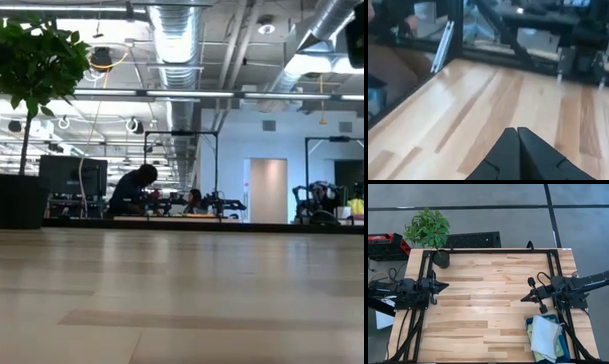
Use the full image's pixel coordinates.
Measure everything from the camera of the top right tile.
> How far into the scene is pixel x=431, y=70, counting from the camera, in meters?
Roughly 0.679 m from the viewpoint.
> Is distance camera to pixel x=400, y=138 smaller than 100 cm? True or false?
True.
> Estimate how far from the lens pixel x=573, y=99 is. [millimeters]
Depth: 603 mm.
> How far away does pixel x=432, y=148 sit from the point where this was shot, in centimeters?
Roughly 43.2 cm.
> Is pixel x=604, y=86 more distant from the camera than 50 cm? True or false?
True.
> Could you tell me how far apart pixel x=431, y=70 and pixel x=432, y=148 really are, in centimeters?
approx 29.5 cm
